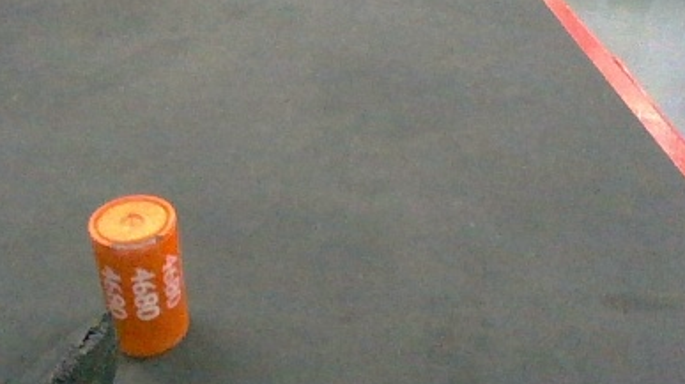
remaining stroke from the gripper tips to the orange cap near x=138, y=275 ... 22.2 centimetres
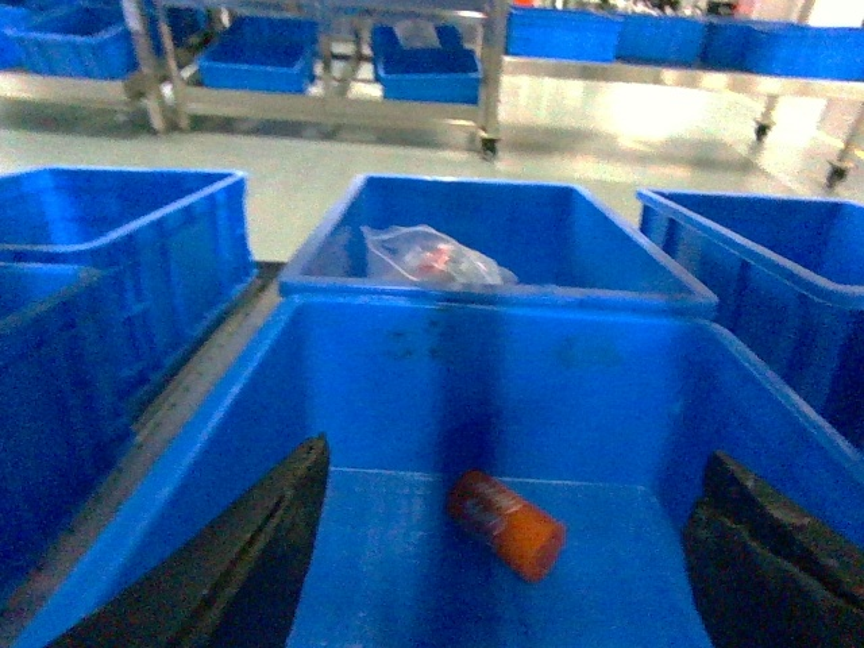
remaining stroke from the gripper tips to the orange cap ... 18.7 centimetres
